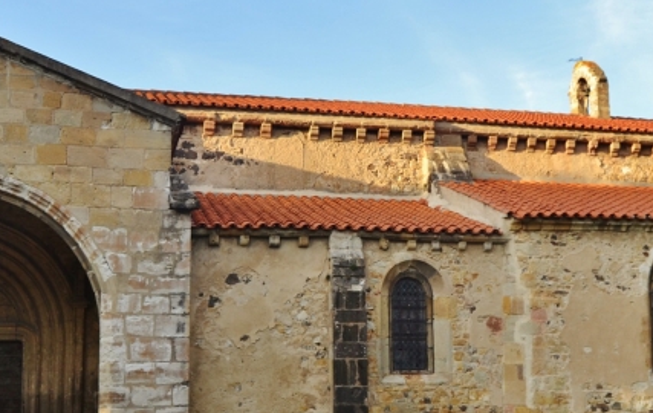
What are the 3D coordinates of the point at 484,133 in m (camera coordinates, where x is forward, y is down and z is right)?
(19.56, -1.48, 3.22)

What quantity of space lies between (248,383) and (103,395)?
2333mm

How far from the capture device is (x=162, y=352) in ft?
44.7

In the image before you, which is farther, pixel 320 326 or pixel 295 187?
pixel 295 187

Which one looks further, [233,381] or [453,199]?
[453,199]

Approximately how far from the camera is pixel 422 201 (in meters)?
18.8

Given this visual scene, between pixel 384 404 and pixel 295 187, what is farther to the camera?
pixel 295 187

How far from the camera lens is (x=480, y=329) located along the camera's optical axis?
1564 cm

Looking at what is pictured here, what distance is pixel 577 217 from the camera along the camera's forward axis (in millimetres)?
15847

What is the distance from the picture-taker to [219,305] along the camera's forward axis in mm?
14861

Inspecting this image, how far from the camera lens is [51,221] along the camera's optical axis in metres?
13.6

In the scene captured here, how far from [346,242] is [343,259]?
286mm

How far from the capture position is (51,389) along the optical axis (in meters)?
16.2

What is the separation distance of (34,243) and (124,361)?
3814 mm

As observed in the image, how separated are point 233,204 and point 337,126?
10.4ft

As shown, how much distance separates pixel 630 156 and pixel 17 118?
1271 centimetres

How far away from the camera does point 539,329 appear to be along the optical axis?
15448 mm

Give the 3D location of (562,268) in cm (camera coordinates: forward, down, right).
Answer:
(1579, 103, 391)

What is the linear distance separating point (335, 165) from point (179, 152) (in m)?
3.02

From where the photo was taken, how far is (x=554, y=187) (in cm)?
1886

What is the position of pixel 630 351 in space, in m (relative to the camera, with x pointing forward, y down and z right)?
(15.80, 2.41, 5.08)
